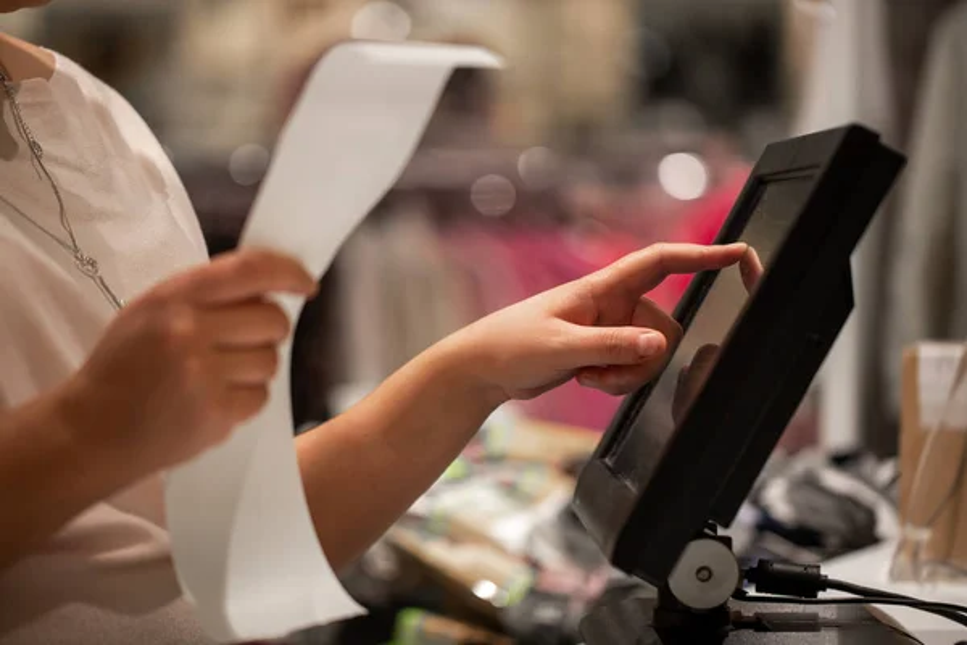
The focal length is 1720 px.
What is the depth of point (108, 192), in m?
1.050
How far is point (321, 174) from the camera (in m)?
0.824
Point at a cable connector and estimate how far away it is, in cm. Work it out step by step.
Position in the image: (787, 579)
Edges: (745, 574), (825, 584)
Apparent size = √((825 - 745)² + (584 - 574)²) = 81 px
Physical size ≈ 5.1 cm
Depth = focal length · physical size / apparent size = 1720 · 5.1 / 81 = 108.3 cm
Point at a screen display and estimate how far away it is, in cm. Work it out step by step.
Position in the image: (706, 332)
Edges: (622, 478), (803, 178)
Apparent size = √((803 - 622)² + (478 - 178)²) = 350 px
Physical size ≈ 20.7 cm
Depth = focal length · physical size / apparent size = 1720 · 20.7 / 350 = 101.7 cm
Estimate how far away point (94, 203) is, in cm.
103.4
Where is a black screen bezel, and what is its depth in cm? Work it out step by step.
Position in the image: (774, 300)
Edges: (622, 568), (867, 133)
Apparent size = √((867 - 622)² + (568 - 133)²) = 499 px
Physical size ≈ 26.3 cm
Depth = focal length · physical size / apparent size = 1720 · 26.3 / 499 = 90.7 cm
